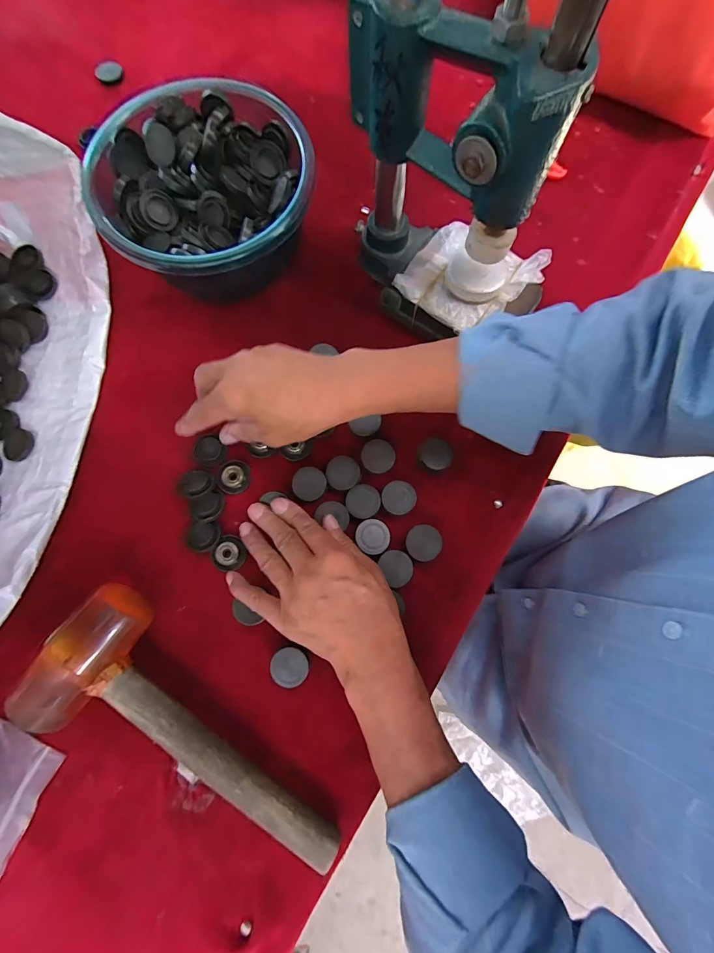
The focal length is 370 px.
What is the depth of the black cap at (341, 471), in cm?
35.0
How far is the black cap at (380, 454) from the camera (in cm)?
35.3
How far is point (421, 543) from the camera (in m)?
0.33
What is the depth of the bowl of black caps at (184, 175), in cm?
37.9
